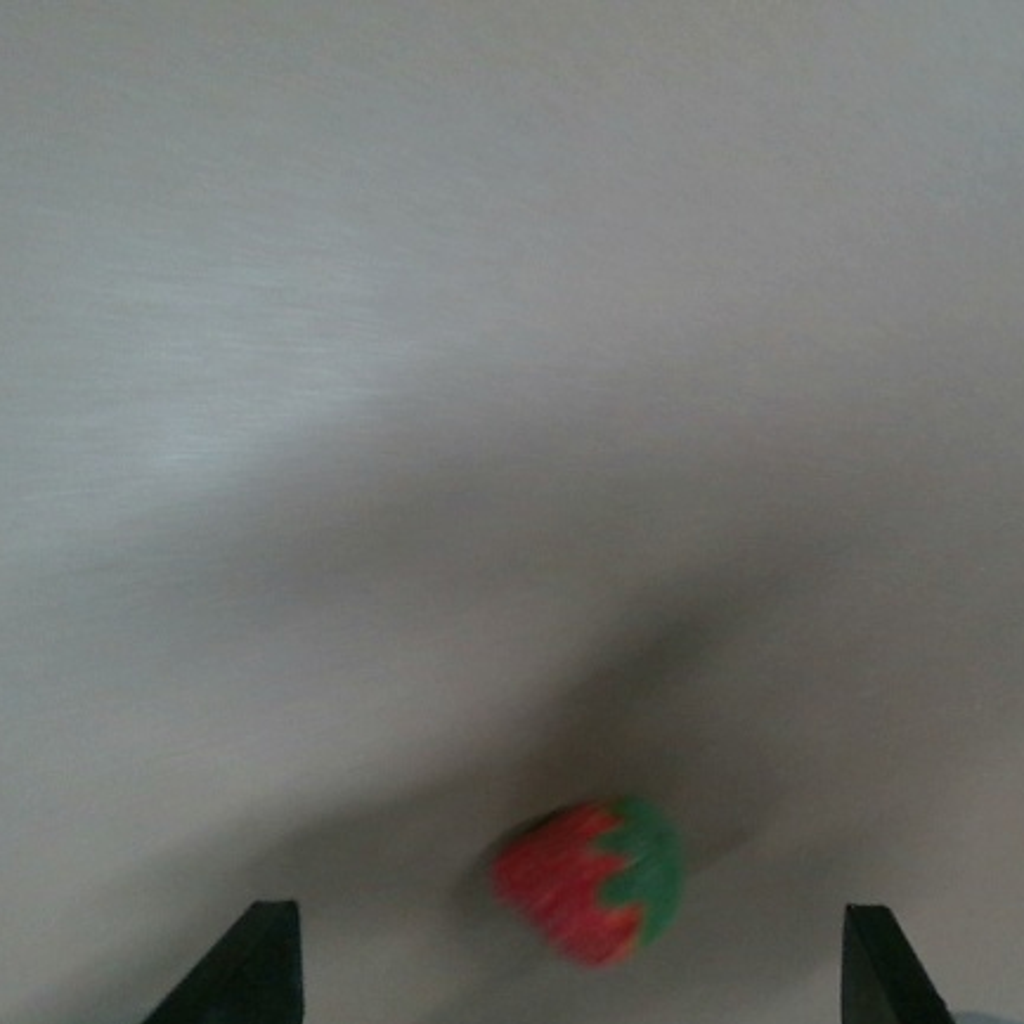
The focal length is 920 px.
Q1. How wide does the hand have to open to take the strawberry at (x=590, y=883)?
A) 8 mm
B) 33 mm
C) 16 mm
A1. B)

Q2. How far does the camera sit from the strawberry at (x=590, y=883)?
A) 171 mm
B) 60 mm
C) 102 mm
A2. A)

